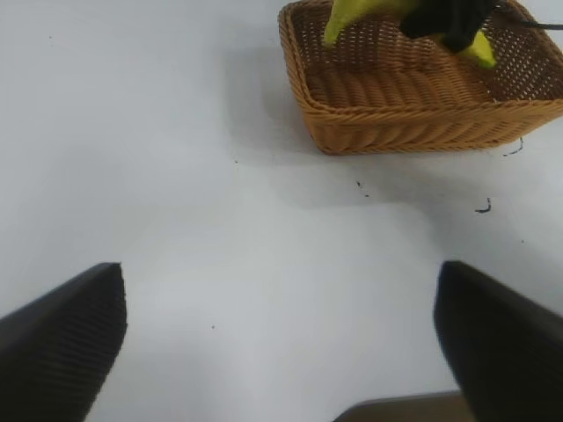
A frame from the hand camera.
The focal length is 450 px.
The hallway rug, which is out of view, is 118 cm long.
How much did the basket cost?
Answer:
I can't tell the basket's price from the photo.
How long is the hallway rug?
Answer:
118 cm
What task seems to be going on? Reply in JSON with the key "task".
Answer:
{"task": "moving a yellow-green object into or out of a basket"}
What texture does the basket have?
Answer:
A woven, wicker-like texture
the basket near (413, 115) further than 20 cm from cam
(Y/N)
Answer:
Y
